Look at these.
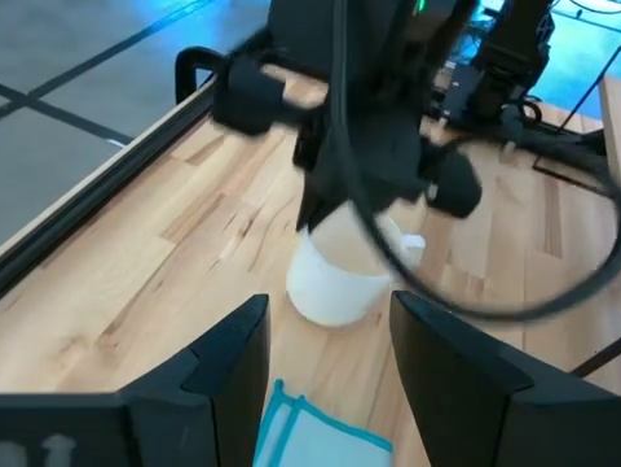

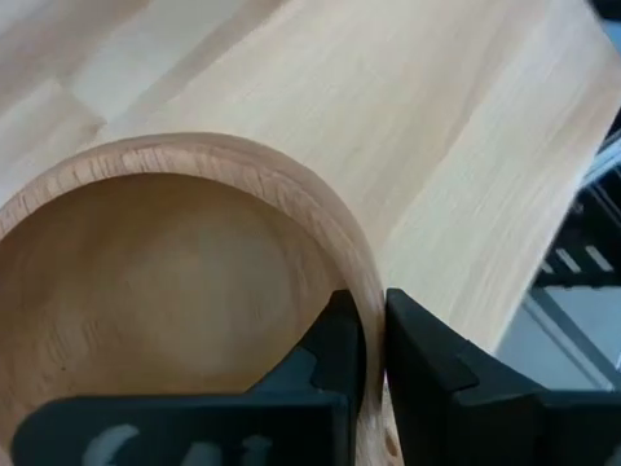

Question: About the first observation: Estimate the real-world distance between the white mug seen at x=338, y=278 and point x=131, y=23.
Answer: about 2831 millimeters

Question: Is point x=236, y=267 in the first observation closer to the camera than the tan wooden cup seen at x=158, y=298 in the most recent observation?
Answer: no

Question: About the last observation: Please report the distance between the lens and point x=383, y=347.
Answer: about 90 millimeters

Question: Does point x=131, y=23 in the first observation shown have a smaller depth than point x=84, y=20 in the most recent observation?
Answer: no

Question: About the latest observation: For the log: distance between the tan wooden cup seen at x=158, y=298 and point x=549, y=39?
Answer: about 272 millimeters

